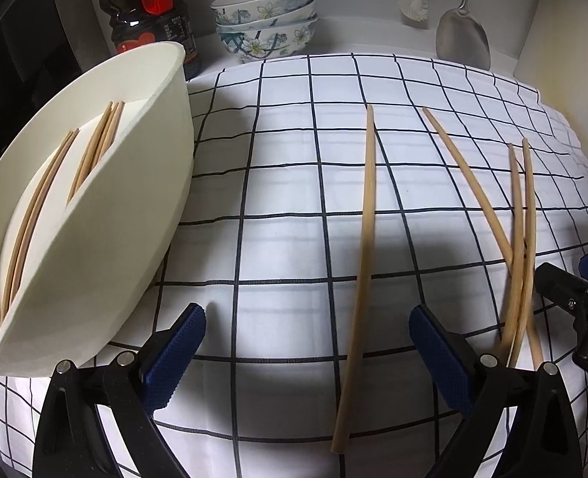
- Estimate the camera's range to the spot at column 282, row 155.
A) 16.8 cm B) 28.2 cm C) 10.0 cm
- A
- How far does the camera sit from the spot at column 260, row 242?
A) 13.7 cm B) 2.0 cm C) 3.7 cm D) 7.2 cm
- A
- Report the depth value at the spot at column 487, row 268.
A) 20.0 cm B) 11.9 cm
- B
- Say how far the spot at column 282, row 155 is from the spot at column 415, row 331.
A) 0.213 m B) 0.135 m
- B
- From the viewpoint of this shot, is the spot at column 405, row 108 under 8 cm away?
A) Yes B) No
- B
